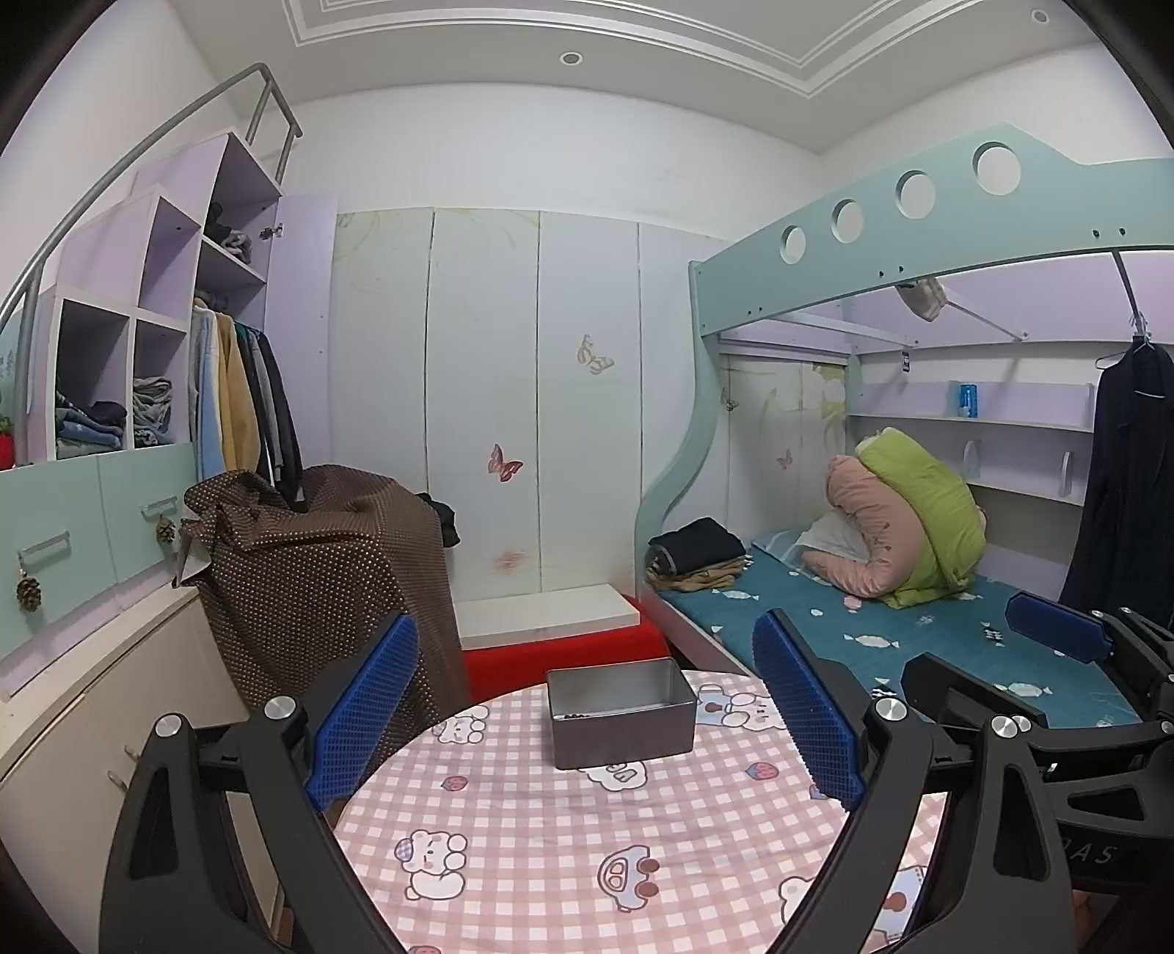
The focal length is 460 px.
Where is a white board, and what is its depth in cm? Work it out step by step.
Position in the image: (588, 282)
Opposite edges: (538, 402), (639, 402)
Apparent size = 639 - 538 = 101 px
Actual size: about 38.9 cm
Depth = focal length * actual size / apparent size = 460 * 38.9 / 101 = 177.2 cm
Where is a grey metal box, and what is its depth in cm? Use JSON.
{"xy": [621, 697], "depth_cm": 49.4}
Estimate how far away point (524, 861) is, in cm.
27.6
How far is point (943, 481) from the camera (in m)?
1.267
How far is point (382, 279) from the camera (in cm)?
140.0
